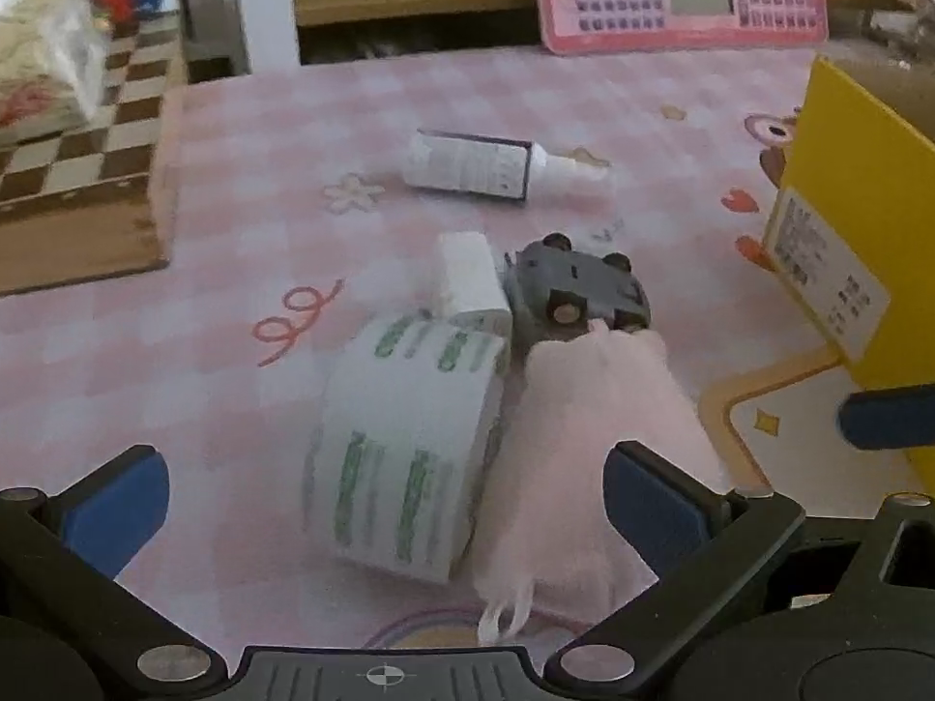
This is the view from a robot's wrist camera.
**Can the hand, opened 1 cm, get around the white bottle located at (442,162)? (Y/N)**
N

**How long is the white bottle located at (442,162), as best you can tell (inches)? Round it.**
4 in

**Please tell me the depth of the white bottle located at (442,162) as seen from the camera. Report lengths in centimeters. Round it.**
39 cm

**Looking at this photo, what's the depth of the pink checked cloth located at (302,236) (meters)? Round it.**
0.38 m

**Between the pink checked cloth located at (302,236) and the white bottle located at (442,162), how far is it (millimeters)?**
86 mm

